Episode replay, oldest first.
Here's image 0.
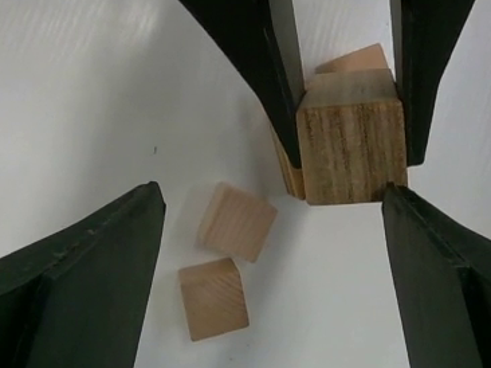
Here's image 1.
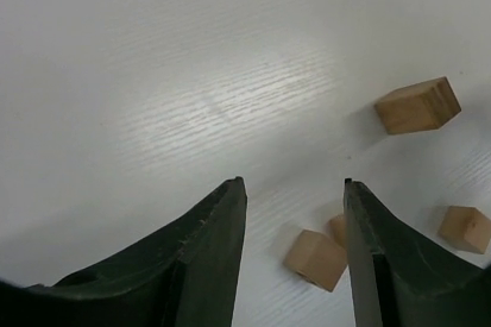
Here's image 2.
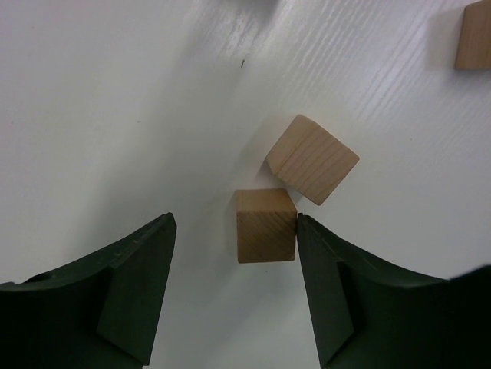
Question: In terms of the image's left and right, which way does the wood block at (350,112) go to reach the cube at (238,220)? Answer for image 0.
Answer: left

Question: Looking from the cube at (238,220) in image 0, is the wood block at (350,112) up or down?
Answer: up

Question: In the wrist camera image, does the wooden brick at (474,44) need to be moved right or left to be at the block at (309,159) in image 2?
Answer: left

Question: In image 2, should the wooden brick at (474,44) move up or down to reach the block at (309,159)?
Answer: down

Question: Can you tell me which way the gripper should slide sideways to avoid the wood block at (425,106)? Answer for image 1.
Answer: left

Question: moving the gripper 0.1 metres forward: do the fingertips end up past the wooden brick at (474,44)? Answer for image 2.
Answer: yes

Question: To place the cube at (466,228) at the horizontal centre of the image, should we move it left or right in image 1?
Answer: left

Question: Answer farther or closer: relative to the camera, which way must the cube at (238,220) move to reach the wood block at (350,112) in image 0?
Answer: closer

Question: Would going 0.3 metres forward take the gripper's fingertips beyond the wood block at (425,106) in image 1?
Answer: yes

